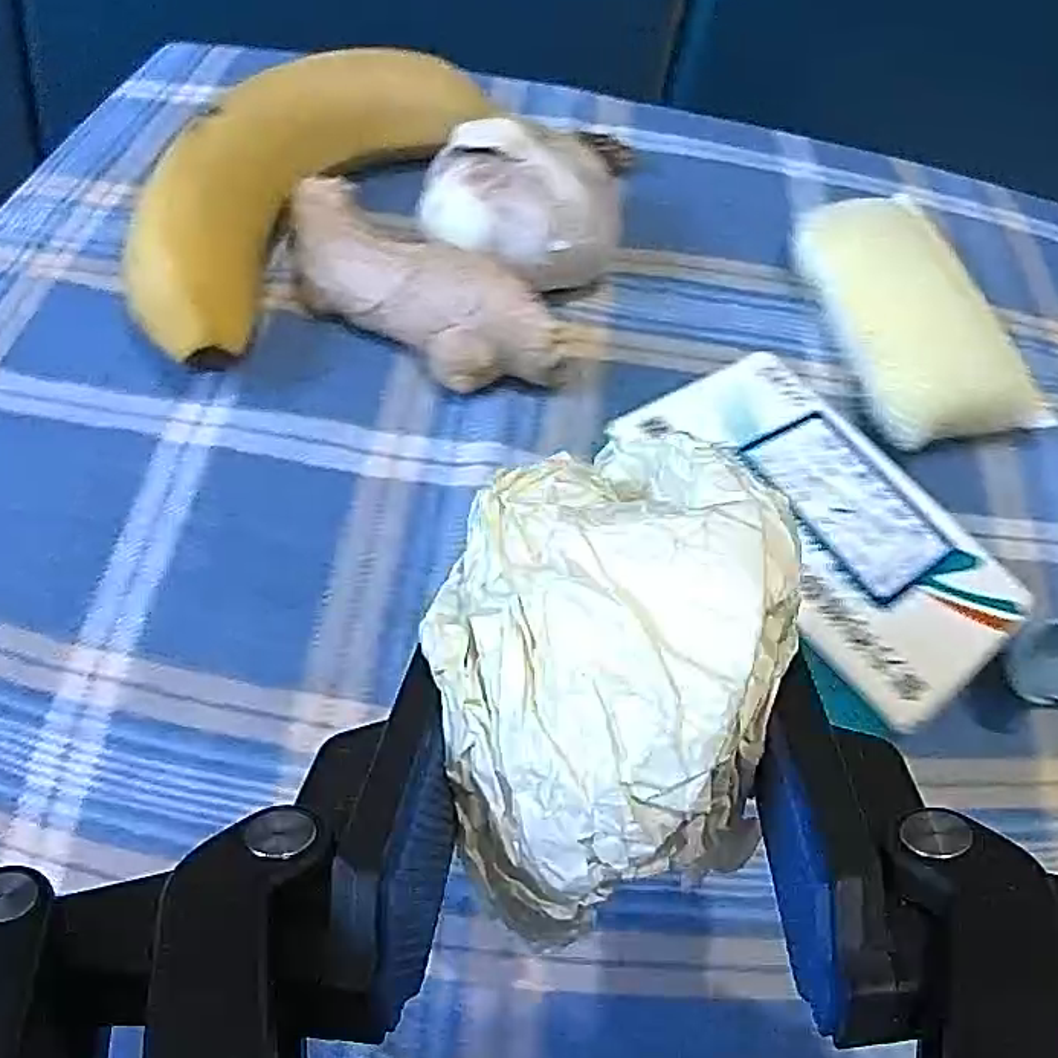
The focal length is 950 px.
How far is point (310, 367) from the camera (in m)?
0.222
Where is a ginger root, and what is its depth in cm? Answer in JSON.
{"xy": [417, 296], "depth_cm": 22.1}
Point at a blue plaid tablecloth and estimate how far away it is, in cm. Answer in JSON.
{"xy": [29, 588], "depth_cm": 16.5}
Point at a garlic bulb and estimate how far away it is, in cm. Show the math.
Pixel: (519, 205)
Opposite edges: (424, 183), (622, 224)
Size in pixels = √((622 - 424)² + (224 - 183)²) = 202 px
Actual size ≈ 5.4 cm
Distance from the camera = focal length × actual size / size in pixels = 950 × 5.4 / 202 = 25.4 cm
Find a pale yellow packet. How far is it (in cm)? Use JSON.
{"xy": [922, 322], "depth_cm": 24.4}
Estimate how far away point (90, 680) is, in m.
0.156
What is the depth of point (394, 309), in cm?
22.2
